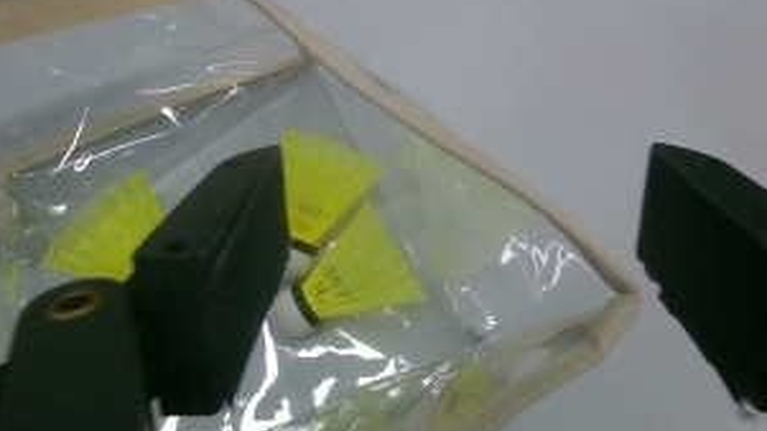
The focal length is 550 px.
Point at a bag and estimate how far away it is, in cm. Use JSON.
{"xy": [93, 59], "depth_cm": 35.4}
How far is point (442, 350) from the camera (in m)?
0.323
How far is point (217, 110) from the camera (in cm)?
35.6
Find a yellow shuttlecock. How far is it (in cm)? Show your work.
Pixel: (363, 281)
Edge pixels: (279, 324), (398, 250)
Size in the image = √((398 - 279)² + (324 - 250)²) = 140 px
Real size ≈ 8.1 cm
Depth = focal length · real size / size in the image = 550 · 8.1 / 140 = 31.8 cm
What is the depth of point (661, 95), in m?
0.447
